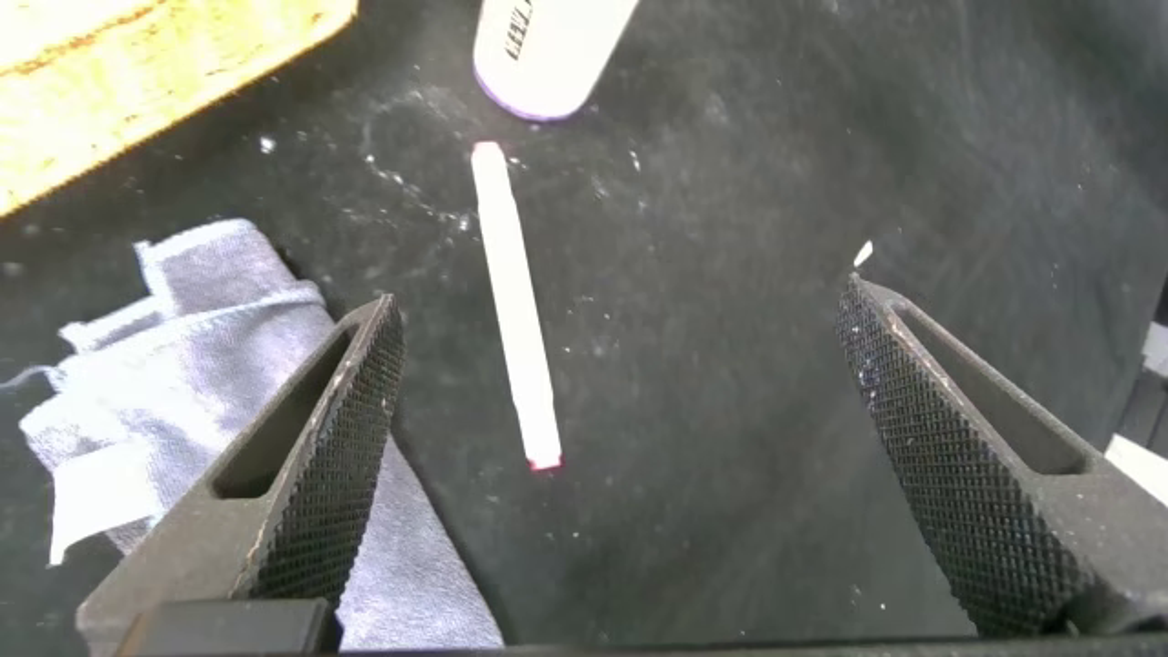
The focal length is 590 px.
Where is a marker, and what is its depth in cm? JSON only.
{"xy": [515, 311], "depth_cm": 26.4}
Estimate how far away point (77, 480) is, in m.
0.19
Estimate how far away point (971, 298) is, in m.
0.36
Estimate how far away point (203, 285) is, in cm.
21.5
